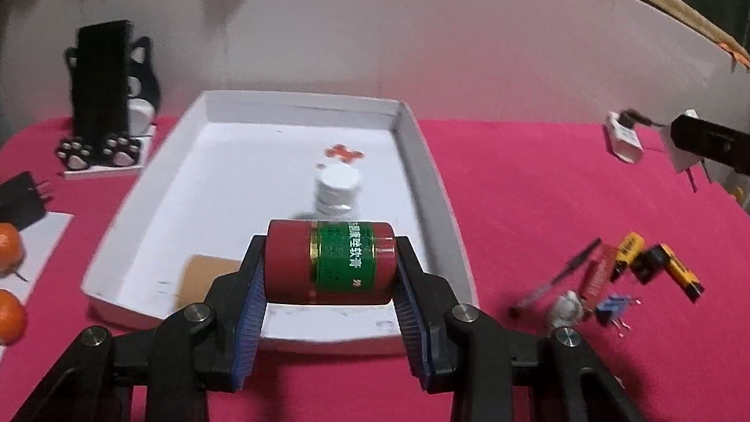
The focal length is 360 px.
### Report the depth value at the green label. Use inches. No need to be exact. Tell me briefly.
4 inches.

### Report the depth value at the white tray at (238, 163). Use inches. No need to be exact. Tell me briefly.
15 inches.

